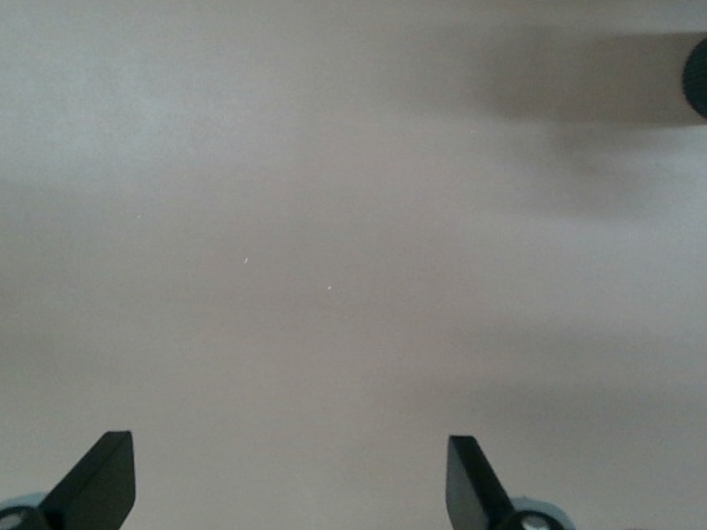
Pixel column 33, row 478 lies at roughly 63.9 centimetres from the camera.
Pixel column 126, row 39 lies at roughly 56.6 centimetres from the camera.
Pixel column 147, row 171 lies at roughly 58.7 centimetres from the camera.
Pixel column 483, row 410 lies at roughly 62.7 centimetres from the camera.
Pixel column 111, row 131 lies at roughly 58.0 centimetres from the camera.
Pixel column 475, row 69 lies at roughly 57.3 centimetres from the camera.
